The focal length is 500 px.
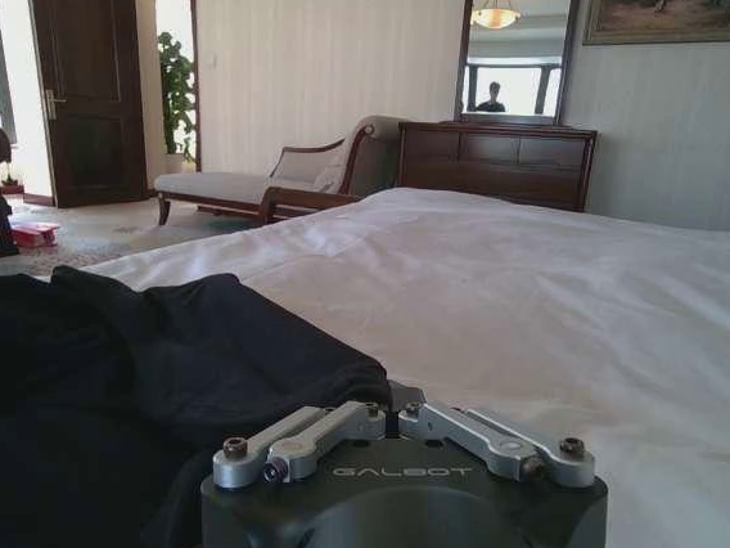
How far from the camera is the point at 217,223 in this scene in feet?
13.667

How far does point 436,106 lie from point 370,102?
0.511m

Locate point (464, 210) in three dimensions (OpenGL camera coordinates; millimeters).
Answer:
(255, 164, -1299)

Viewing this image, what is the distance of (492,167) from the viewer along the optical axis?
3024 mm

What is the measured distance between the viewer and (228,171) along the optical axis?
448.4 centimetres

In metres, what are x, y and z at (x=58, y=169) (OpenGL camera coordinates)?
(-2.606, 0.892, -4.235)

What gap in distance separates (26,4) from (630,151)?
14.945 ft

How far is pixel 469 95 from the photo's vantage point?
3417 millimetres

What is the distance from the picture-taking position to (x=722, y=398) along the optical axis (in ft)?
1.509

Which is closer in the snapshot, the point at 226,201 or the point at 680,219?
the point at 680,219

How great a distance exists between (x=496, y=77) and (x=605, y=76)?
658 mm

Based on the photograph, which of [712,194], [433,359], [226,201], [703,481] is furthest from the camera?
[226,201]

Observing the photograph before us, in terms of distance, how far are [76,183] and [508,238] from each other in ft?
14.634

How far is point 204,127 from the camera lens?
4.493m

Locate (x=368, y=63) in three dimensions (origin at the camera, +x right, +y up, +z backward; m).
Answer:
(0.022, 1.547, -3.714)

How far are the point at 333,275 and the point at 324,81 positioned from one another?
353.3cm

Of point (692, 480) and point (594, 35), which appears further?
point (594, 35)

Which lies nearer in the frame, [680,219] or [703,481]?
[703,481]

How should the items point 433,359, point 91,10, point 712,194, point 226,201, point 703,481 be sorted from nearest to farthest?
point 703,481
point 433,359
point 712,194
point 226,201
point 91,10

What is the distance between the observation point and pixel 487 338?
0.543m

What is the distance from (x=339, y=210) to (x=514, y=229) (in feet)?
1.539

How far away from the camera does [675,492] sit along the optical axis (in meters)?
0.308

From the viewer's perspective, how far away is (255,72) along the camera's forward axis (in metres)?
4.138
